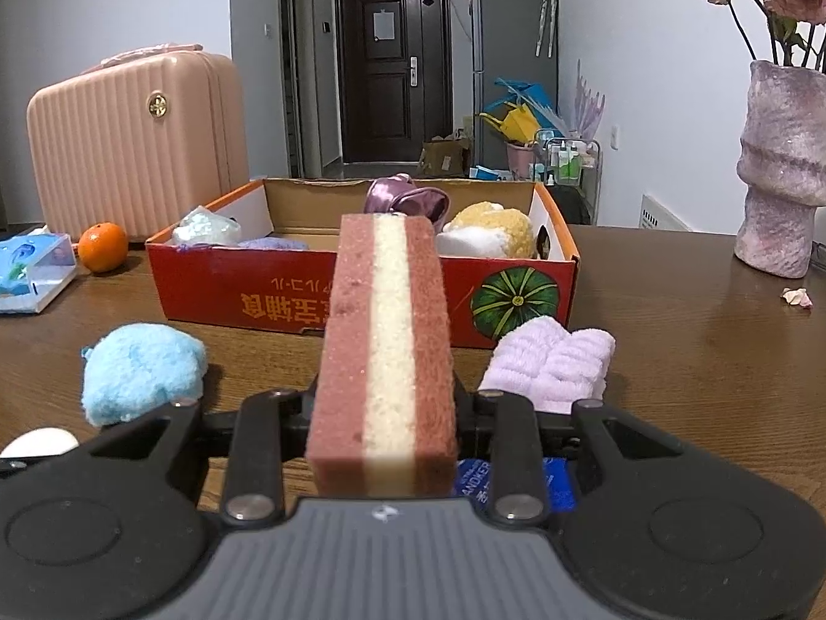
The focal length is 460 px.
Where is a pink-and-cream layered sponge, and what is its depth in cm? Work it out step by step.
Location: (385, 345)
Endpoints: (321, 356), (451, 354)
Size in the image = √((451 − 321)² + (356 − 354)²) = 130 px
Actual size ≈ 2.9 cm
Depth = focal length × actual size ÷ size in the image = 460 × 2.9 ÷ 130 = 10.3 cm
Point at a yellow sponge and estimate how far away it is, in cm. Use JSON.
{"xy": [489, 220], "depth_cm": 39.6}
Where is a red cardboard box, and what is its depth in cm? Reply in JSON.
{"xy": [238, 294], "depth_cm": 33.3}
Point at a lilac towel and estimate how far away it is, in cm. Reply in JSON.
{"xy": [551, 362], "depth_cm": 21.4}
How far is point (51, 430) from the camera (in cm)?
18.5
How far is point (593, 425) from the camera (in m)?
0.08
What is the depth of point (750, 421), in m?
0.21
